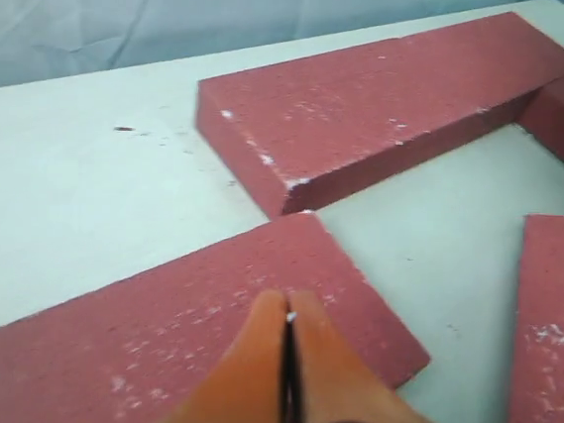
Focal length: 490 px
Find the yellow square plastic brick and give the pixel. I can't find the yellow square plastic brick in this picture.
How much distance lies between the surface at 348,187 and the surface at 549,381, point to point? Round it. Around 19 cm.
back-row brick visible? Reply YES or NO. YES.
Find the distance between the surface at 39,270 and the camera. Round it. Around 30 cm.
